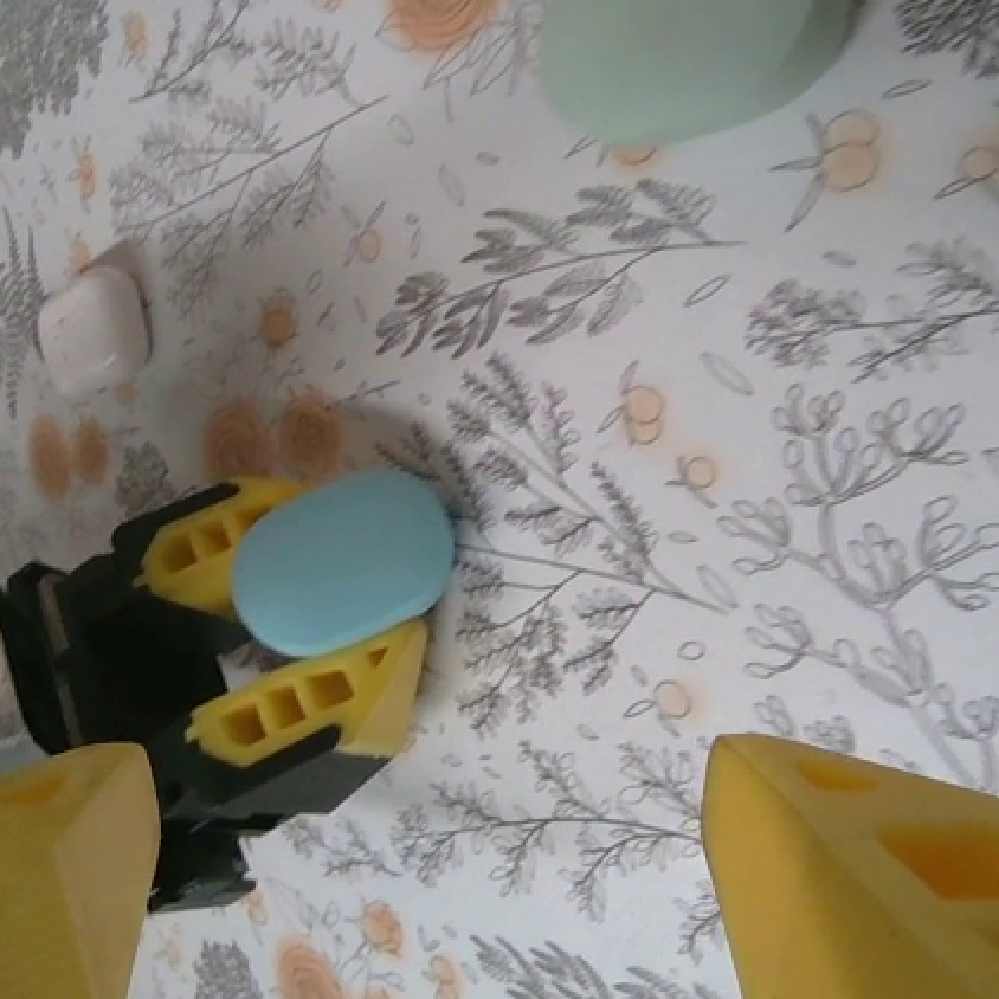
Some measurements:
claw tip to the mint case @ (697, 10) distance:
5.8 inches
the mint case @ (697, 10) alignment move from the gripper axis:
right by 2.0 inches, up by 2.8 inches
